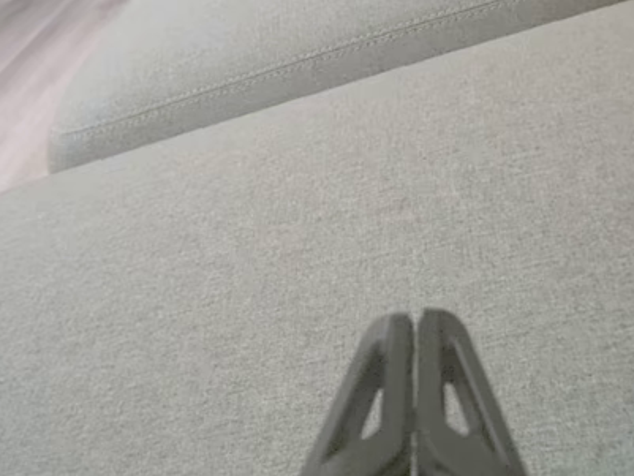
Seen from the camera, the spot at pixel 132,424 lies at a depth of 0.28m.
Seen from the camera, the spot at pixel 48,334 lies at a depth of 0.35m.
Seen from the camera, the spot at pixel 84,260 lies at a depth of 0.40m.
